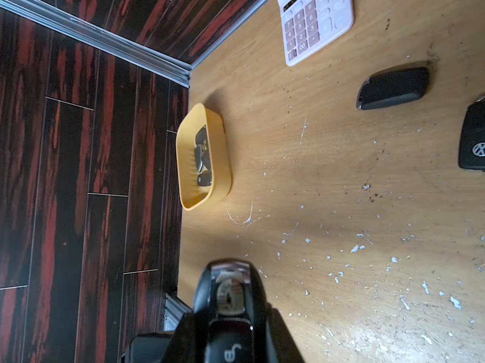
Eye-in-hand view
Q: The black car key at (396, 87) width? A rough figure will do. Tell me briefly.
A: For the black car key at (396, 87), the width is 4 cm.
